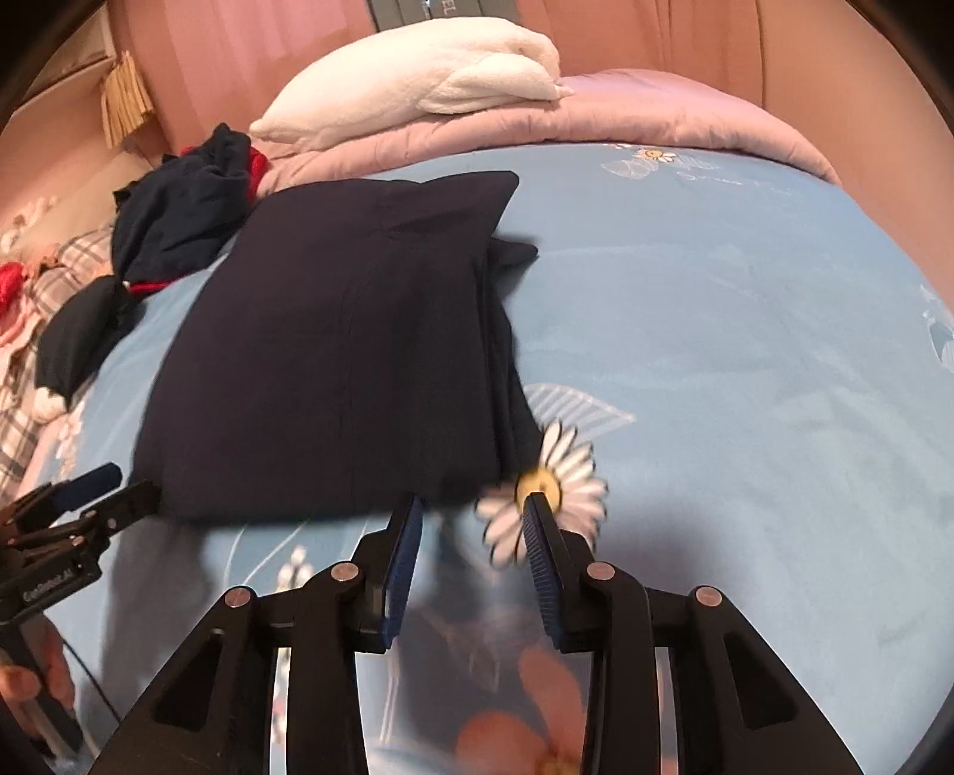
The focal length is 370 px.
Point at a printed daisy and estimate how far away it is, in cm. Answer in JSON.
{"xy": [564, 477], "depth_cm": 13.2}
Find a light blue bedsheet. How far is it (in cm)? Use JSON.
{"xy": [743, 348], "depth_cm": 14.9}
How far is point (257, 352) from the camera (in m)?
0.16
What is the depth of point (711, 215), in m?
0.22
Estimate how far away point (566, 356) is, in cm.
16.6
